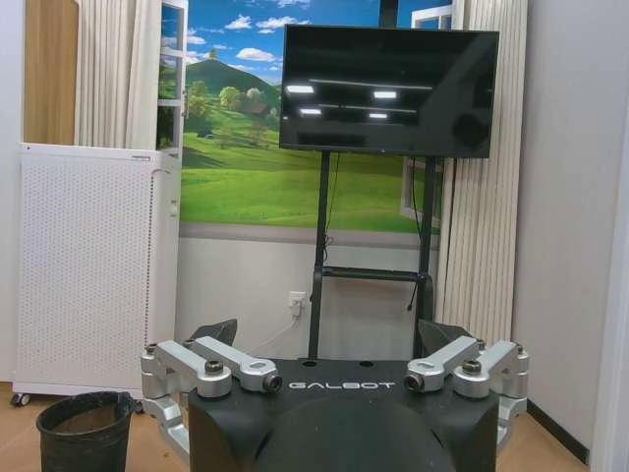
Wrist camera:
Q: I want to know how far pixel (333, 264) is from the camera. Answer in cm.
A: I'd estimate 203.9 centimeters.
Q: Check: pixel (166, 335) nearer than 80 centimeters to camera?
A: No.
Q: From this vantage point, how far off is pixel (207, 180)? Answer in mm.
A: The camera is 2013 millimeters from pixel (207, 180).
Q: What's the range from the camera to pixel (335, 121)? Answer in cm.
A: Roughly 175.1 centimeters from the viewpoint.
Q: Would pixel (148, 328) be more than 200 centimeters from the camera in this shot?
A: No.
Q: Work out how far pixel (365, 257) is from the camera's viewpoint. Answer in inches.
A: Looks like 80.1 inches.
